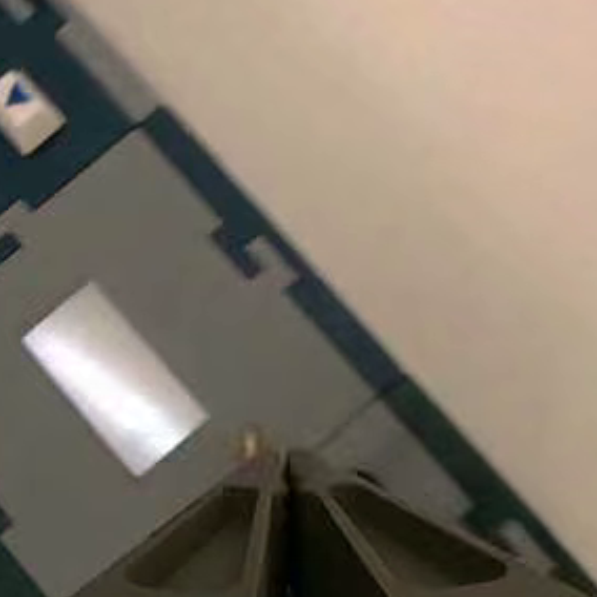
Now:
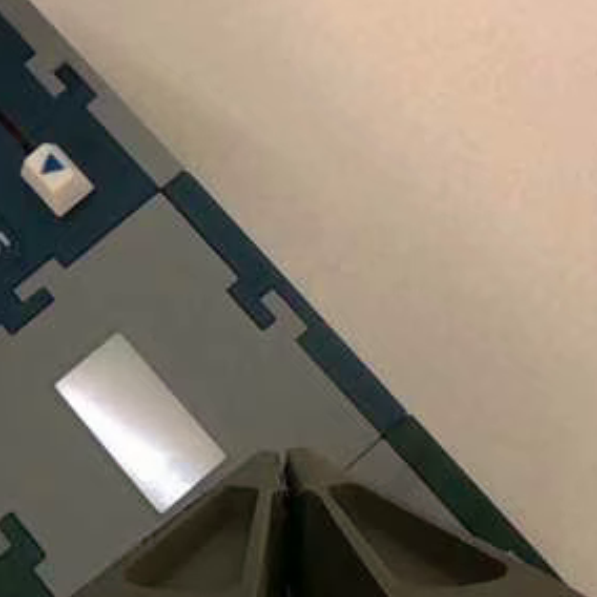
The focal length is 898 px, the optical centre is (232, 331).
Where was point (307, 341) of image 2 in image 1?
[298, 292]
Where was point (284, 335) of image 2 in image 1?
[272, 285]
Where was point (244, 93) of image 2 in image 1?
[231, 25]
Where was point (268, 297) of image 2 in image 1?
[255, 244]
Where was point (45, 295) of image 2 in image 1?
[10, 241]
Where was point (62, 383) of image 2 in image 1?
[29, 336]
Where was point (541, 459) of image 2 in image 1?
[542, 419]
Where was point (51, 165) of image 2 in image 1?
[16, 96]
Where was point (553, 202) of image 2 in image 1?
[561, 146]
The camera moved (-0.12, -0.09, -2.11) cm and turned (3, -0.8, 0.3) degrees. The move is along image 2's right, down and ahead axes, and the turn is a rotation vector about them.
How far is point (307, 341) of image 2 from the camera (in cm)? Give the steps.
Match in image 1: (298, 292)
Lens distortion: small
With the camera's turn undone = (298, 292) rotated by (-3, 0.8, -0.3) degrees = (310, 339)
Parallax in x = 310 - 307 = 3 px, too small to triangulate
Estimated depth ~ 25.8 cm
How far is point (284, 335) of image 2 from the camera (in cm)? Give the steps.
Match in image 1: (272, 285)
Lens distortion: small
With the camera's turn undone = (272, 285) rotated by (-3, 0.8, -0.3) degrees = (284, 332)
Parallax in y = 332 - 335 = -3 px, too small to triangulate
Estimated depth ~ 25.9 cm
